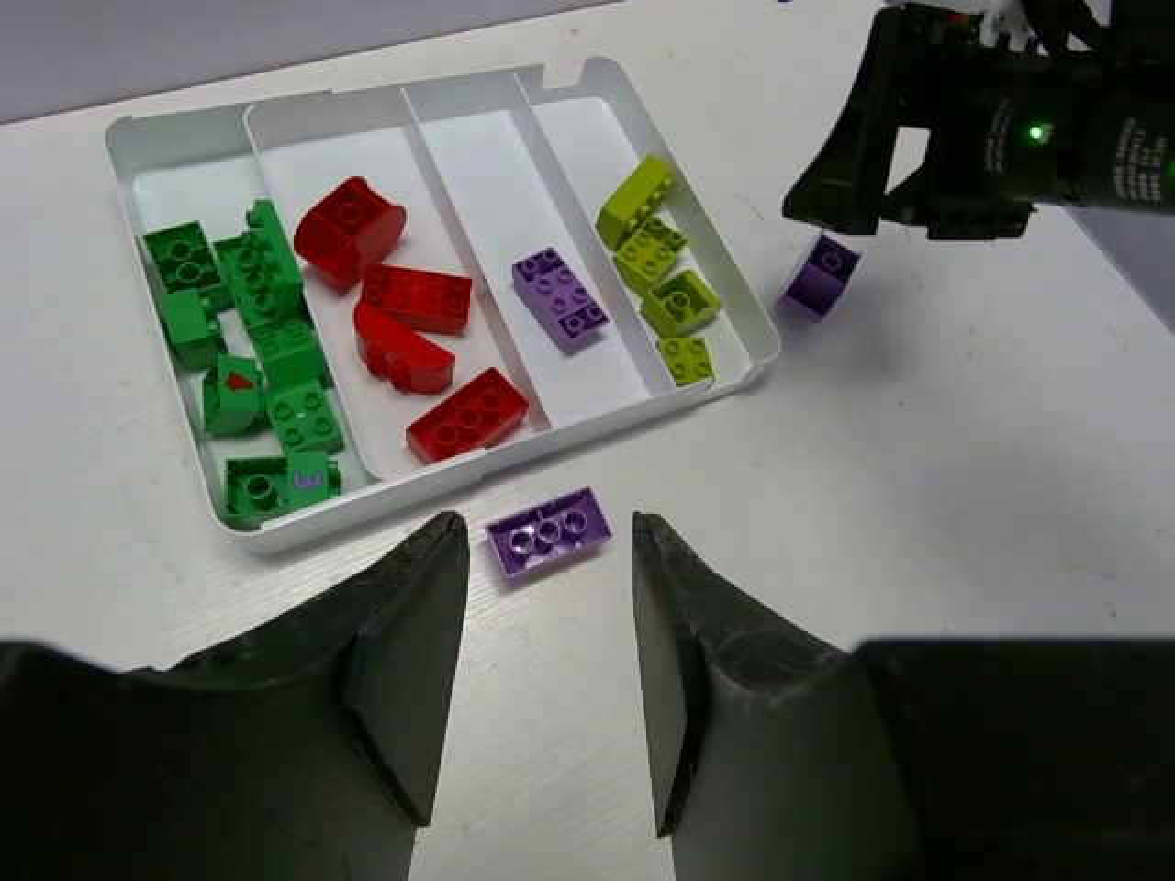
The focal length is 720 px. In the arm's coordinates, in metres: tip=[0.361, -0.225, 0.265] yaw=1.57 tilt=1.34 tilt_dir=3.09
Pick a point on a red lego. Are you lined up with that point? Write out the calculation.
Red lego: pixel (487, 408)
Going straight down, the gripper lands at: (462, 685)
Offset right in the image ~ 0.002 m
Offset up in the image ~ 0.151 m
Image right, in the arm's axes = (cos(yaw), sin(yaw)) = (cos(1.57), sin(1.57)) = (0.001, 1.000)
Image up, in the arm's axes = (-sin(yaw), cos(yaw)) = (-1.000, 0.001)
Move = offset right * image right + offset up * image up = 0.002 * (0.001, 1.000) + 0.151 * (-1.000, 0.001) = (-0.151, 0.002) m
New position = tip + move = (0.361, -0.225) + (-0.151, 0.002) = (0.210, -0.223) m
Distance to move = sqrt((-0.151)**2 + 0.002**2) = 0.151 m
Lined up (within 0.02 m)? 0.151 >= 0.02, so no
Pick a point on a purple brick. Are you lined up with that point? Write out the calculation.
Purple brick: pixel (821, 276)
Going straight down, the gripper lands at: (462, 685)
Offset right in the image ~ 0.212 m
Offset up in the image ~ 0.256 m
Image right, in the arm's axes = (cos(yaw), sin(yaw)) = (cos(1.57), sin(1.57)) = (0.001, 1.000)
Image up, in the arm's axes = (-sin(yaw), cos(yaw)) = (-1.000, 0.001)
Move = offset right * image right + offset up * image up = 0.212 * (0.001, 1.000) + 0.256 * (-1.000, 0.001) = (-0.256, 0.212) m
New position = tip + move = (0.361, -0.225) + (-0.256, 0.212) = (0.105, -0.013) m
Distance to move = sqrt((-0.256)**2 + 0.212**2) = 0.332 m
Lined up (within 0.02 m)? 0.332 >= 0.02, so no
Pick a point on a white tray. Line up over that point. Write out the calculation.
White tray: pixel (500, 164)
Going straight down, the gripper lands at: (462, 685)
Offset right in the image ~ 0.000 m
Offset up in the image ~ 0.346 m
Image right, in the arm's axes = (cos(yaw), sin(yaw)) = (cos(1.57), sin(1.57)) = (0.001, 1.000)
Image up, in the arm's axes = (-sin(yaw), cos(yaw)) = (-1.000, 0.001)
Move = offset right * image right + offset up * image up = 0.000 * (0.001, 1.000) + 0.346 * (-1.000, 0.001) = (-0.346, 0.000) m
New position = tip + move = (0.361, -0.225) + (-0.346, 0.000) = (0.015, -0.225) m
Distance to move = sqrt((-0.346)**2 + 0.000**2) = 0.346 m
Lined up before the move (within 0.02 m)? 0.346 >= 0.02, so no
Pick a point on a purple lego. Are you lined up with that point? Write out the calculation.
Purple lego: pixel (557, 298)
Going straight down, the gripper lands at: (462, 685)
Offset right in the image ~ 0.039 m
Offset up in the image ~ 0.224 m
Image right, in the arm's axes = (cos(yaw), sin(yaw)) = (cos(1.57), sin(1.57)) = (0.001, 1.000)
Image up, in the arm's axes = (-sin(yaw), cos(yaw)) = (-1.000, 0.001)
Move = offset right * image right + offset up * image up = 0.039 * (0.001, 1.000) + 0.224 * (-1.000, 0.001) = (-0.224, 0.039) m
New position = tip + move = (0.361, -0.225) + (-0.224, 0.039) = (0.137, -0.186) m
Distance to move = sqrt((-0.224)**2 + 0.039**2) = 0.227 m
Lined up (within 0.02 m)? 0.227 >= 0.02, so no
